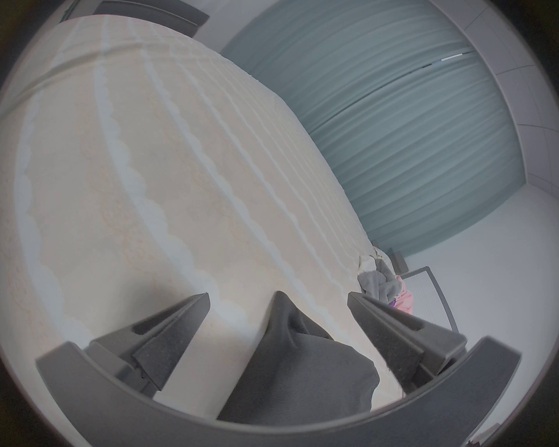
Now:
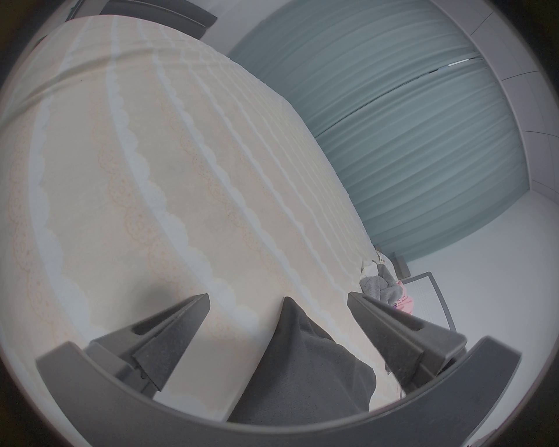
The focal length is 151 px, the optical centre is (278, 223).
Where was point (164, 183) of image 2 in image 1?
[145, 169]
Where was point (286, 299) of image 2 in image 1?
[277, 293]
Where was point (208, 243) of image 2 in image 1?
[190, 231]
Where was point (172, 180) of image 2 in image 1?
[153, 166]
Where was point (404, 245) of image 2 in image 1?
[401, 240]
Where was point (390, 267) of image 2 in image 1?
[388, 262]
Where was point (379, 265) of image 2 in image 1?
[377, 260]
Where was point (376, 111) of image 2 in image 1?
[370, 106]
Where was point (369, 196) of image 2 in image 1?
[364, 191]
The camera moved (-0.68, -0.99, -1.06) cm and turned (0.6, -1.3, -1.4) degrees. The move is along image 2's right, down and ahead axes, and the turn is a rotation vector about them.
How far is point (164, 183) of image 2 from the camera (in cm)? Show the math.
Match in image 1: (145, 169)
Lens distortion: too large to triangulate
Estimated depth: about 9.8 cm
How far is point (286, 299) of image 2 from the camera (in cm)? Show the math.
Match in image 1: (277, 293)
Lens distortion: small
Corrected for the turn = (277, 293) rotated by (-0.6, 1.3, 1.4) degrees = (279, 295)
Disparity in x = 279 - 286 = -7 px, too small to triangulate
Estimated depth: about 14.5 cm
